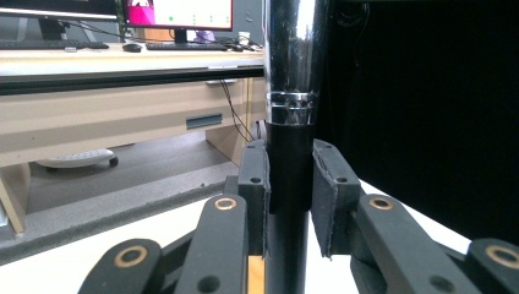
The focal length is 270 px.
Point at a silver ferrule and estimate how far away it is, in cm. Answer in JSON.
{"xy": [296, 17], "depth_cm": 8.1}
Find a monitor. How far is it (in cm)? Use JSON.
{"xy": [180, 15], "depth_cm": 149.4}
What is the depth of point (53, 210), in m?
1.318
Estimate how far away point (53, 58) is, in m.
0.995
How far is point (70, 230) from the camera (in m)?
1.209
